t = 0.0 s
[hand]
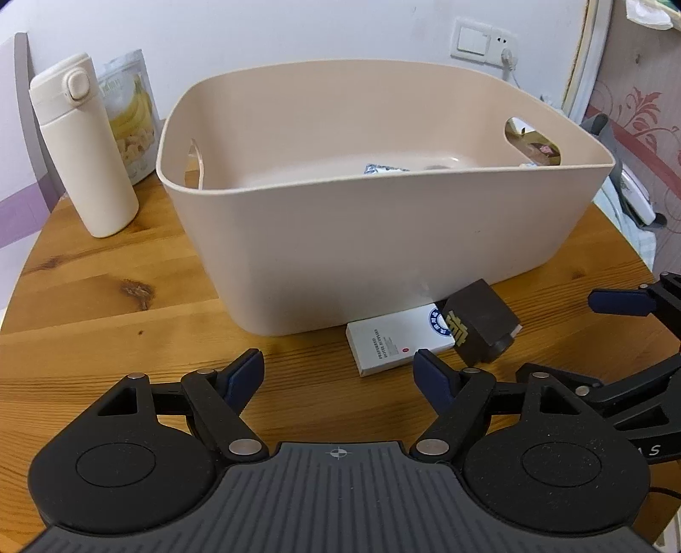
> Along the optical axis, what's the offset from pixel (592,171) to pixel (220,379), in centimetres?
-3.4
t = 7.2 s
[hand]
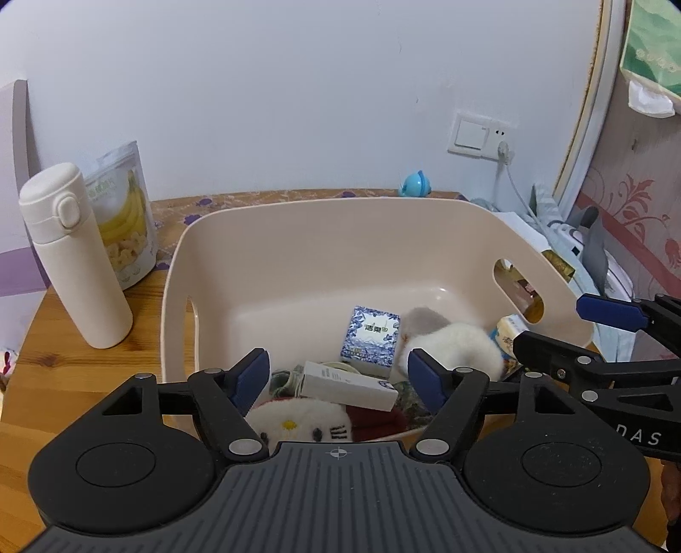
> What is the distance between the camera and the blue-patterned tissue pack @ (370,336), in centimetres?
28.3
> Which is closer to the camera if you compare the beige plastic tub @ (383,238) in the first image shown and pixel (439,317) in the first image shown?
beige plastic tub @ (383,238) in the first image shown
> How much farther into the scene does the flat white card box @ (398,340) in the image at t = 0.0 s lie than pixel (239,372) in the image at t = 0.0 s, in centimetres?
7.0
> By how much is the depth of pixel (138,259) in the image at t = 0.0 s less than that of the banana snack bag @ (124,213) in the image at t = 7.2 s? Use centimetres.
5.6
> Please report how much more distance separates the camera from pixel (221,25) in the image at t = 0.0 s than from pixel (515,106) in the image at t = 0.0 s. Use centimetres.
11.6
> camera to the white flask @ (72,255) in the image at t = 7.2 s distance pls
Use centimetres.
18.8
